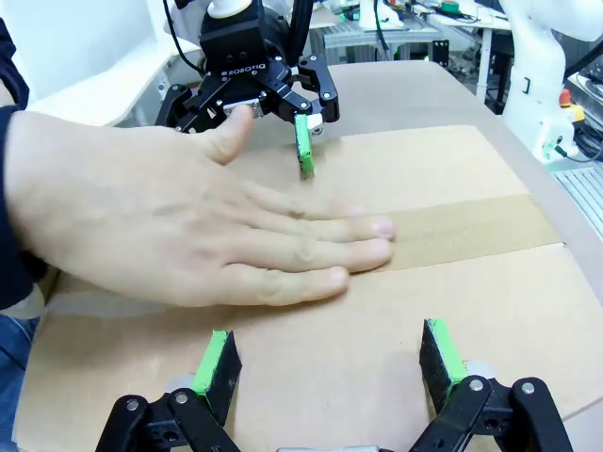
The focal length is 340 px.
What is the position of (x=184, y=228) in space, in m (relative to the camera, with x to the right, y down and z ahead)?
(-0.053, -0.006, 0.138)

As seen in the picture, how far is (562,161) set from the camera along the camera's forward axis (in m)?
0.591

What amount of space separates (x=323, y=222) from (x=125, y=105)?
776 mm

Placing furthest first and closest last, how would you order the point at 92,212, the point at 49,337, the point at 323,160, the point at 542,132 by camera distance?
the point at 542,132 > the point at 323,160 > the point at 49,337 > the point at 92,212

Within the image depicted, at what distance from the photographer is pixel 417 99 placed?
532 mm

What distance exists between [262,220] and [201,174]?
1.45 inches

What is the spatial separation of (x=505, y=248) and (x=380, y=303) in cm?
8.0

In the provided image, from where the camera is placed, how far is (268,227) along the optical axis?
166 mm

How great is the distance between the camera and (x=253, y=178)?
23.2 centimetres

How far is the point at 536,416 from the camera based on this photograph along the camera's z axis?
7.0cm

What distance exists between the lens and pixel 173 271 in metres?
0.135

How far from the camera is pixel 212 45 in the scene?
0.221m

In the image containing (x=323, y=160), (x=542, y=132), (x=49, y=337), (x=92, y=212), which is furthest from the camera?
(x=542, y=132)

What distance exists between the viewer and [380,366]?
134 millimetres

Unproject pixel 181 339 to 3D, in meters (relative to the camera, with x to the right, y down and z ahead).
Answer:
(-0.062, 0.047, 0.153)

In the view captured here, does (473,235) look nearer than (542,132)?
Yes

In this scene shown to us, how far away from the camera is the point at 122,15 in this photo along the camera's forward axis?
1917 mm

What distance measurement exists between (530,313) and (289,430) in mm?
123

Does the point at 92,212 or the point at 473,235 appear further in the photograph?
the point at 473,235

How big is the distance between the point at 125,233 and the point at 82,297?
0.297 feet

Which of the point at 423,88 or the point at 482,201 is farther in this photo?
the point at 423,88

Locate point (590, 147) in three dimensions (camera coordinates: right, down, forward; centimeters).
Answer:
(69.4, -23.5, 61.1)

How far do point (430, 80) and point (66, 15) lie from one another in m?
2.063
